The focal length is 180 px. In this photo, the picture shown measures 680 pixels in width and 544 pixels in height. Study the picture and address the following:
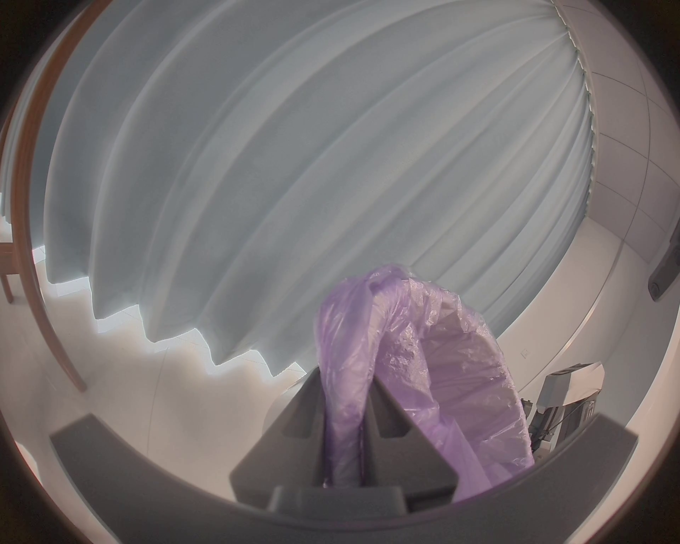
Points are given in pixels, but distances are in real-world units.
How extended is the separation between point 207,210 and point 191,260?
0.113 metres

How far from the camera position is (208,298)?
0.421m

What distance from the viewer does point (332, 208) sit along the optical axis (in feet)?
1.072

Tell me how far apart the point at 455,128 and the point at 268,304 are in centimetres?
62.4

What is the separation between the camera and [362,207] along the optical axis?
316 millimetres

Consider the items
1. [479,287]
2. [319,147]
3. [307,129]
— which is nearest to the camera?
[307,129]

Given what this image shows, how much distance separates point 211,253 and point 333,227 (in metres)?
0.248

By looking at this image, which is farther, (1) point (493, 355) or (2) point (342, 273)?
(2) point (342, 273)

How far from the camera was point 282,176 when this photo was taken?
0.307 metres

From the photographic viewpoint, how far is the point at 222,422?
354mm

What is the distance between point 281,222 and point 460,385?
40.1 cm

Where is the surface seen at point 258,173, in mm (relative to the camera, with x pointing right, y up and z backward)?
(-134, 163, -261)

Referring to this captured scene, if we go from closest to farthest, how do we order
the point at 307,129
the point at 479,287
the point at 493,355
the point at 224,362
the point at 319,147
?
the point at 493,355, the point at 307,129, the point at 319,147, the point at 224,362, the point at 479,287

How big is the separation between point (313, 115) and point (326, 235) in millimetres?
209

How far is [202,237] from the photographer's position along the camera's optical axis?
0.887ft

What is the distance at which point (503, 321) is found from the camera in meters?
1.137

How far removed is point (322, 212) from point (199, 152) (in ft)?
0.875

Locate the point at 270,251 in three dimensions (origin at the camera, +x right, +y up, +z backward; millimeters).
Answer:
(-153, 46, -384)

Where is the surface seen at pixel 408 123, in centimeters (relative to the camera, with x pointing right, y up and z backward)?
(13.2, 28.8, -27.8)

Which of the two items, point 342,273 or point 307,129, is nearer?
point 307,129

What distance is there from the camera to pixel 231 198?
0.260 meters

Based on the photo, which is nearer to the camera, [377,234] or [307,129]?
[307,129]

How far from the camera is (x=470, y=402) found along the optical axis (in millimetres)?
133
